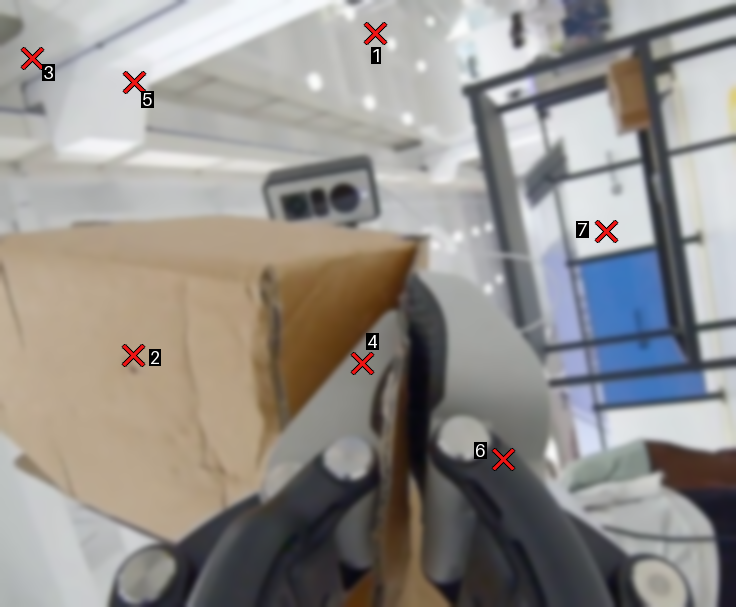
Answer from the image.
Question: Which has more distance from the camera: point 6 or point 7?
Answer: point 7

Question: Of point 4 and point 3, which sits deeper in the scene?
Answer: point 3

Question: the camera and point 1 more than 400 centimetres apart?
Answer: yes

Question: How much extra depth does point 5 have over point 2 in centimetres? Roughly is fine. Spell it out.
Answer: three hundred twenty-seven centimetres

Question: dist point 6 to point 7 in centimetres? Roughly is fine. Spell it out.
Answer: four hundred thirty centimetres

